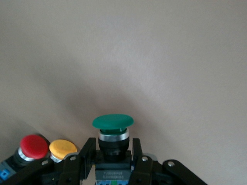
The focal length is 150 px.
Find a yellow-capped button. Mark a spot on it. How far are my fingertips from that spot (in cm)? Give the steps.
Where the fingertips would meet: at (114, 147), depth ~ 16.4 cm
Yellow-capped button: at (62, 148), depth ~ 21.2 cm
Forward = object depth - fingertip depth = 21.2 - 16.4 = 4.8 cm
Right of the fingertips ~ -7.7 cm
Down from the fingertips ~ 1.9 cm
Total distance = sqrt(forward**2 + right**2 + down**2) = sqrt(4.8**2 + (-7.7)**2 + 1.9**2) = 9.3 cm
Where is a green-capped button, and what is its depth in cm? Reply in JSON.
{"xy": [112, 121], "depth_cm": 13.9}
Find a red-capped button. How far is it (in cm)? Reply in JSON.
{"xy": [34, 146], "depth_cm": 20.5}
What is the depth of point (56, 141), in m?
0.22
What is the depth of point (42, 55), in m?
0.22
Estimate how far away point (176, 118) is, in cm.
22.9
